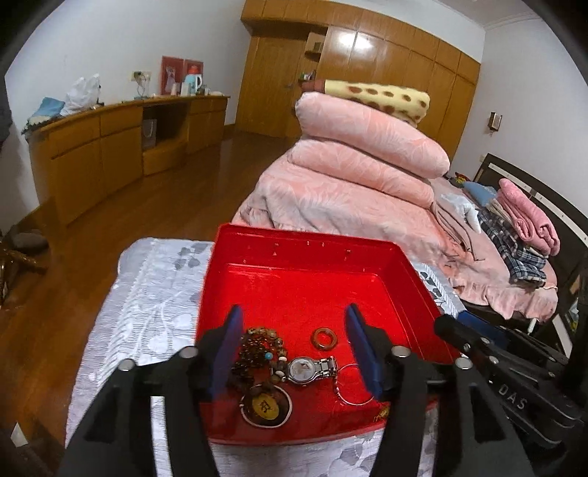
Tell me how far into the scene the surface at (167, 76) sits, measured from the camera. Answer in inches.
Estimated at 58.9 in.
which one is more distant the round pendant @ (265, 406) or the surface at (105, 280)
The surface at (105, 280) is the farther one.
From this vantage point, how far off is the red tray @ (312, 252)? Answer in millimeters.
Estimated at 304 mm.
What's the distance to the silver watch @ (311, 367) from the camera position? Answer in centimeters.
About 19.6 cm from the camera.
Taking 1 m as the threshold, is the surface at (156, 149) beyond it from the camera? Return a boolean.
true
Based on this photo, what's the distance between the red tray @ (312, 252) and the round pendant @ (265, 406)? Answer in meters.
Somewhere around 0.201 m.
